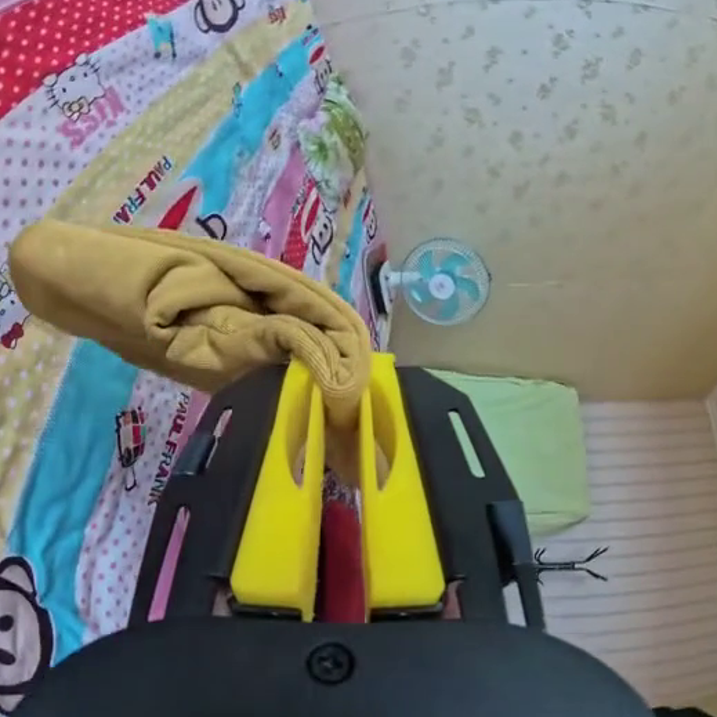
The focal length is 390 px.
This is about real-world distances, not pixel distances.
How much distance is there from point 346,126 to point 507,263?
3.016 ft

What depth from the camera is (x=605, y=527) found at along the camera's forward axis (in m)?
1.980

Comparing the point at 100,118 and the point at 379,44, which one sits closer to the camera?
the point at 100,118

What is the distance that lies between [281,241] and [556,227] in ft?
3.702

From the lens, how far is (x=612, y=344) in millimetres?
1861

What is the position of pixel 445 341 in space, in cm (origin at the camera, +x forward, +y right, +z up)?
(206.1, 46.8, 8.9)

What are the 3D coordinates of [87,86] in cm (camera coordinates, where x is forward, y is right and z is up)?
(28.8, -28.3, 28.7)

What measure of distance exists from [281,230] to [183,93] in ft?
1.136

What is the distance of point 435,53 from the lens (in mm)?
907

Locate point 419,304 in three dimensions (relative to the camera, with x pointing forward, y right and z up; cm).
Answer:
(143.0, 22.6, 20.0)

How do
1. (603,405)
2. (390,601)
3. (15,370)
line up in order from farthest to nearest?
1. (603,405)
2. (15,370)
3. (390,601)

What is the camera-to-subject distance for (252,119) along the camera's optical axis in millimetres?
616

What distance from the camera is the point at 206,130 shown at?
0.497 m

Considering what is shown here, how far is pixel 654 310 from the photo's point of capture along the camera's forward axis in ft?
5.222

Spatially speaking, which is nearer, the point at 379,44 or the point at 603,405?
the point at 379,44

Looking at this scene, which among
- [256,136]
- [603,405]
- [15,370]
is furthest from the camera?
[603,405]

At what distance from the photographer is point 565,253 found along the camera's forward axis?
1.442 m

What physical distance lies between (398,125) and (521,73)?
1.372ft

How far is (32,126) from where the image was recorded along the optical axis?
0.788 ft

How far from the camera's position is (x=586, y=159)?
3.577 ft

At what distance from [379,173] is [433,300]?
0.493 meters

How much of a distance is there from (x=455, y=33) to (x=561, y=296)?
1.209 metres

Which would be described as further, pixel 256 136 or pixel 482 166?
pixel 482 166
